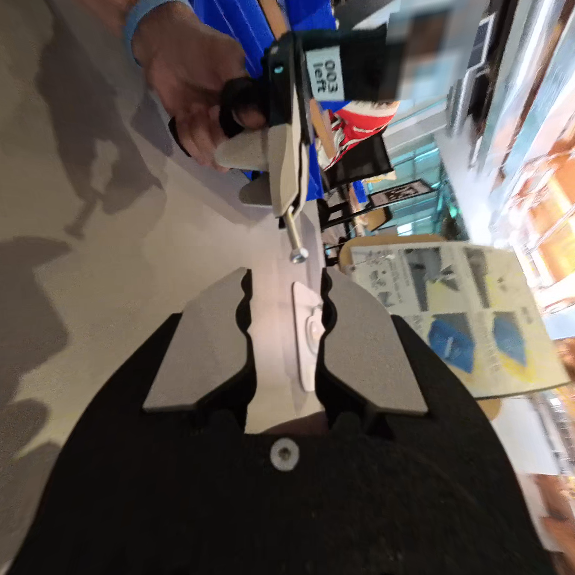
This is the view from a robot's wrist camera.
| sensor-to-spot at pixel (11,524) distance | 0.12 meters |
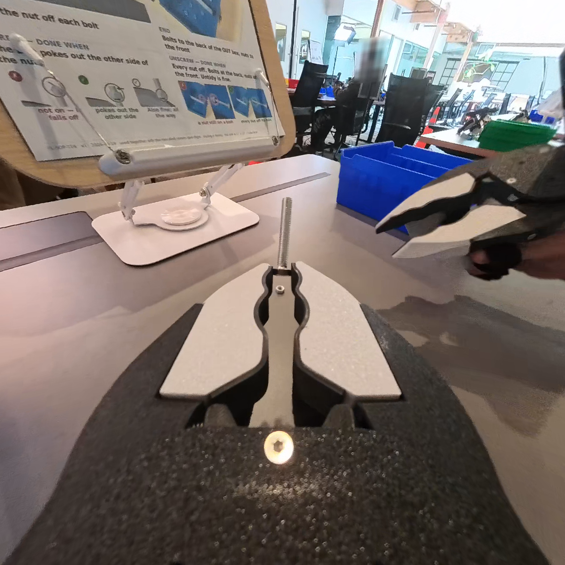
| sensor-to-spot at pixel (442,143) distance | 1.41 meters |
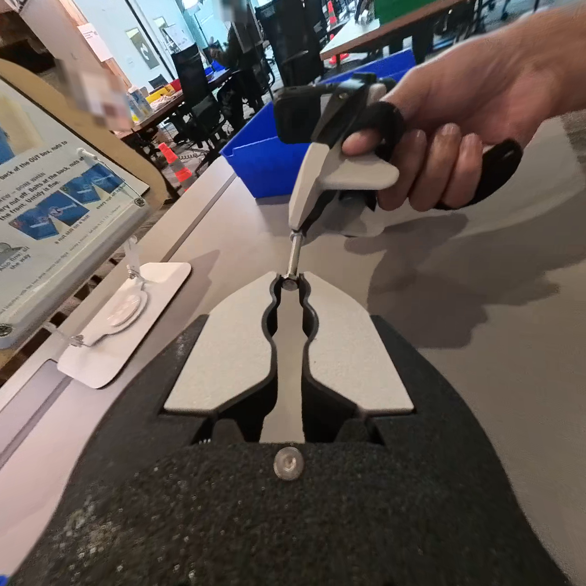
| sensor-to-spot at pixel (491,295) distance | 0.21 meters |
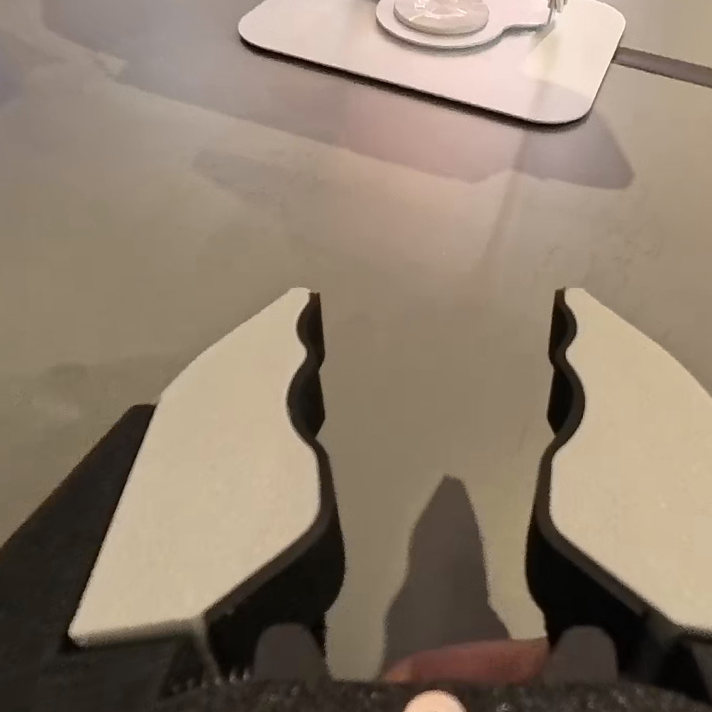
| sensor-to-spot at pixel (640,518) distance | 0.07 meters |
